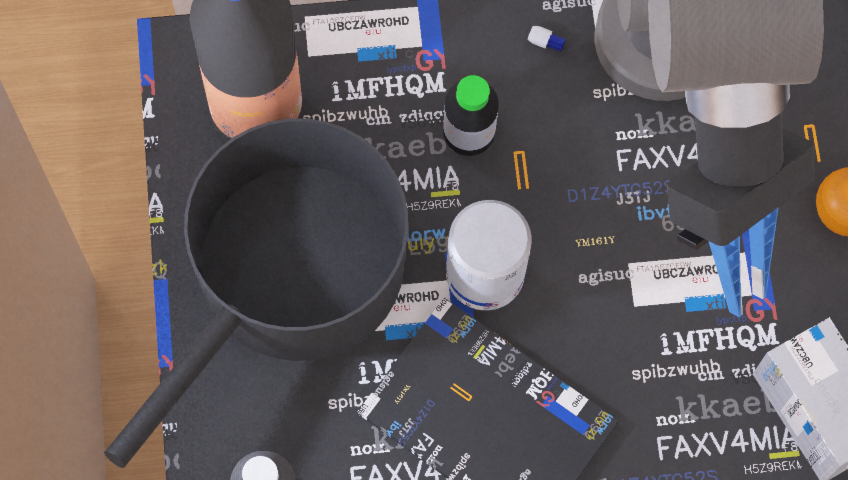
Query: I'm checking: the can located at 487,254 further than 80 cm from the camera?
Result: Yes
Query: Given the point at 726,297 and the bottle located at 470,116, return the one closer to the camera. Answer in a sentence.
Result: That would be the point at 726,297.
Query: Tell me the distance from the camera to the pot located at 286,252. Answer in a sentence.
Result: The camera is 190 cm from the pot located at 286,252.
Query: Checking: how far is the can located at 487,254 from the book located at 484,406? Answer in a sentence.
Result: They're about 15 cm apart.
Query: Nearer to camera: the point at 801,400, or the point at 137,178? Answer in a sentence.
Result: That's the point at 801,400.
Query: From the camera's viewpoint, is the point at 153,357 closer in than the point at 457,180?
Result: No
